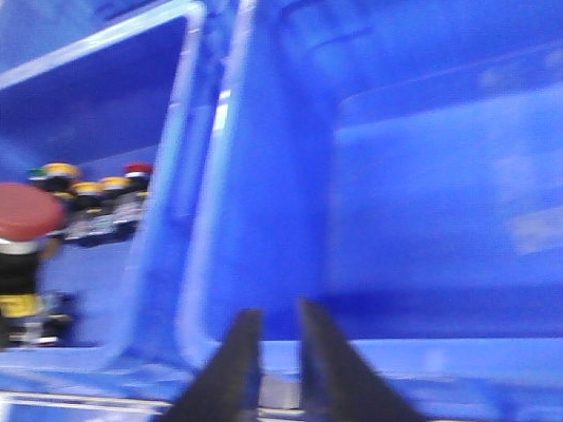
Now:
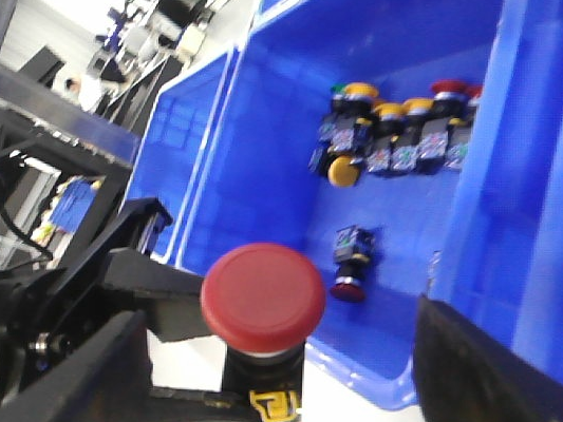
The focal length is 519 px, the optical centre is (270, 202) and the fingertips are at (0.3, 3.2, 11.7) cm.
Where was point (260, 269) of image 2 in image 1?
[11, 195]
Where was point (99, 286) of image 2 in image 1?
out of view
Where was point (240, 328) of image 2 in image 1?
out of view
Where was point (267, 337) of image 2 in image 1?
[18, 228]
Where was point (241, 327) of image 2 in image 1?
out of view
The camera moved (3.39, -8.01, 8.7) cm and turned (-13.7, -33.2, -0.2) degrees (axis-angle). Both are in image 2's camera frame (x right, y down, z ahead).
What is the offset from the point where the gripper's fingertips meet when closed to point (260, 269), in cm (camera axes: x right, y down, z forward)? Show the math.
In image 1: (11, 195)
Lens distortion: small
Without the rotation = (11, 195) rotated by (13.7, 33.2, 0.2) degrees = (330, 71)
Parallax in y = 71 - 269 = -198 px
Pixels from centre = 71 - 202 = -131 px
Depth = (focal length * move down - pixels from centre * move ahead) / parallax = (519 * (-8.01) - (-131) * 8.7) / (-198) = (-4157.19 - (-1139.7)) / (-198) = -3017.49 / (-198) = 15.2 cm
Right of the camera = (x - centre x) * depth / focal length = (260 - 270) * 15.2 / 519 = -0.3 cm
Down from the camera = (y - centre y) * depth / focal length = (269 - 202) * 15.2 / 519 = 2.0 cm
Offset = (right, down, depth) - fingertips = (-0.3, 2.0, 15.2) - (0.3, 3.2, 11.7) = (-0.6, -1.2, 3.5) cm
Between the fingers? no
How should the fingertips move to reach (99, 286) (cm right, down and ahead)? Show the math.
In image 1: out of view, so can't triangulate
Depth by eye ≈ 21.7 cm
Right of the camera = (x - centre x) * depth / focal length = (99 - 270) * 21.7 / 519 = -7.1 cm
Down from the camera = (y - centre y) * depth / focal length = (286 - 202) * 21.7 / 519 = 3.5 cm
Offset = (right, down, depth) - fingertips = (-7.1, 3.5, 21.7) - (0.3, 3.2, 11.7) = (-7.4, 0.3, 10.0) cm
Between the fingers? no
